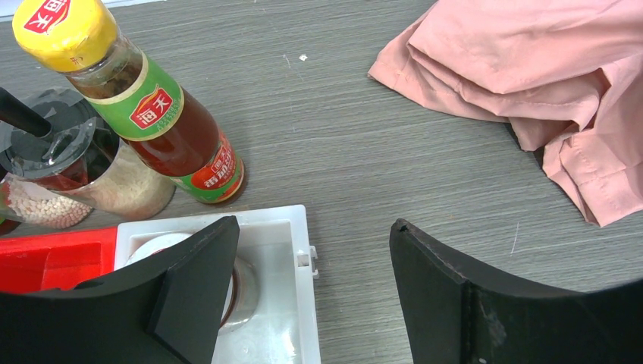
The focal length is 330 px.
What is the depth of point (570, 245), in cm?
26.7
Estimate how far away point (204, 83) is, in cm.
33.3
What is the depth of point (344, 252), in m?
0.27
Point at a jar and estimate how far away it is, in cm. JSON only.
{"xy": [159, 119], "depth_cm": 16.7}
